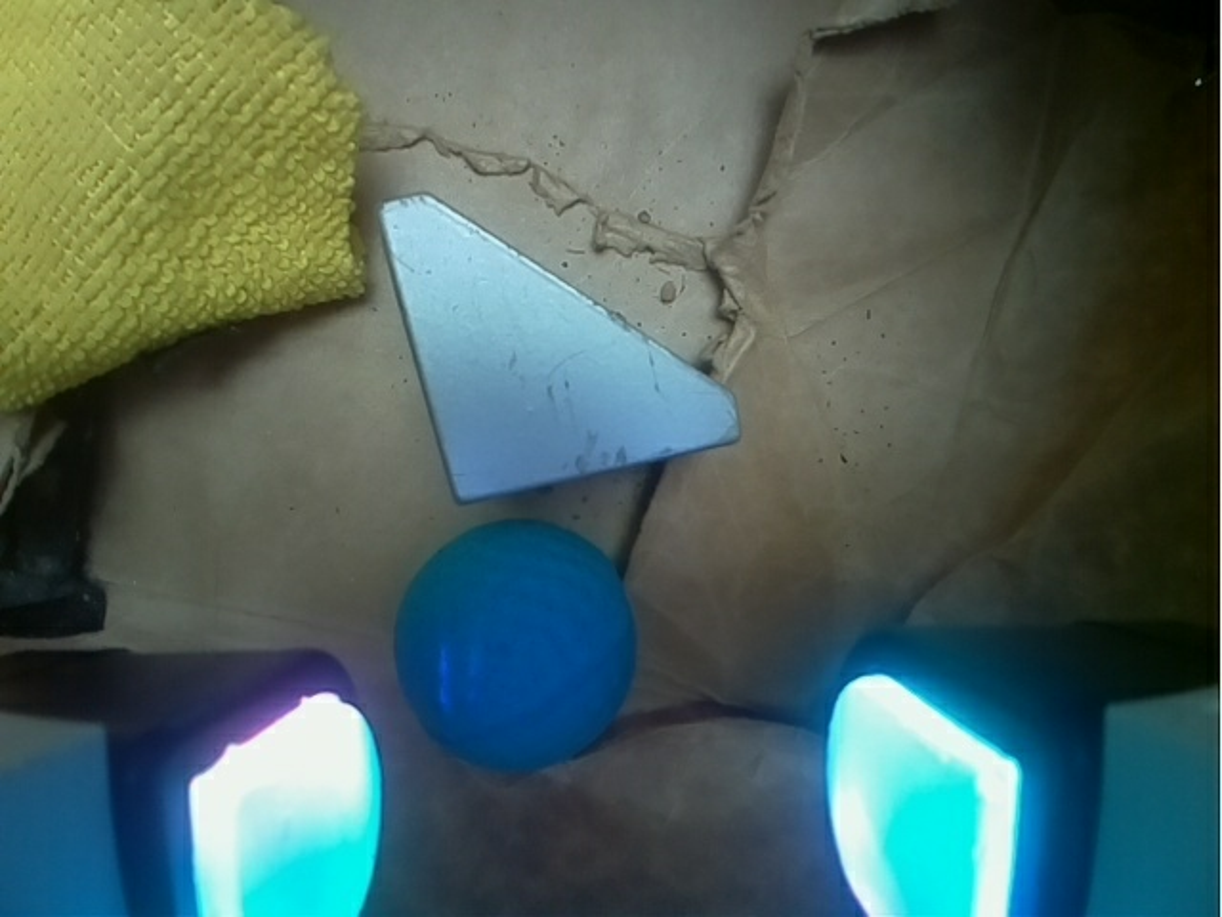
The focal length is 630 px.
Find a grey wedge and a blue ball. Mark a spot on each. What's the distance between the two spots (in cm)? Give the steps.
Grey wedge: at (543, 354), depth ~ 8.9 cm
Blue ball: at (516, 648), depth ~ 9.7 cm
Gap across the image ~ 4.4 cm
Depth gap = 9.7 - 8.9 = 0.8 cm
Total distance = sqrt(gap across the image**2 + depth gap**2) = sqrt(4.4**2 + 0.8**2) = 4.5 cm
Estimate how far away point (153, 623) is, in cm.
11.7
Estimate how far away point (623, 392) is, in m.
0.089
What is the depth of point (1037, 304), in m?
0.114
